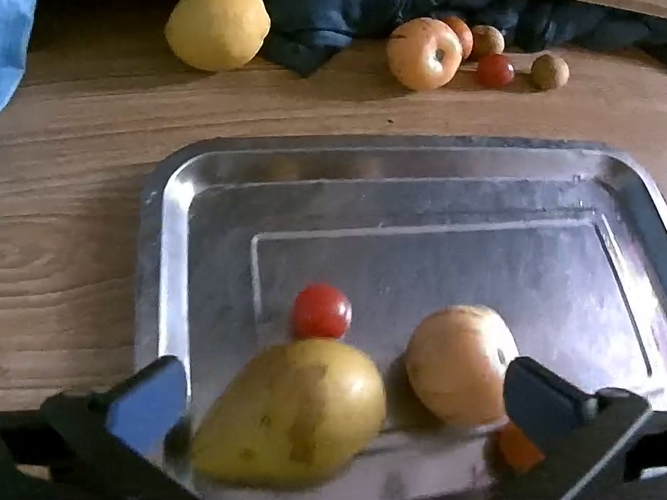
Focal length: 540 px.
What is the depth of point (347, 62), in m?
0.346
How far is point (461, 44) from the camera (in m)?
0.323
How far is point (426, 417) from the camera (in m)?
0.224
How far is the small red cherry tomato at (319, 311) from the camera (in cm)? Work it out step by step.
Real span ≈ 2.5 cm
Endpoints: (292, 312), (351, 310)
Span in pixels = √((351 − 292)² + (312 − 310)²) = 59 px
Depth = focal length × real span ÷ span in pixels = 540 × 2.5 ÷ 59 = 22.9 cm
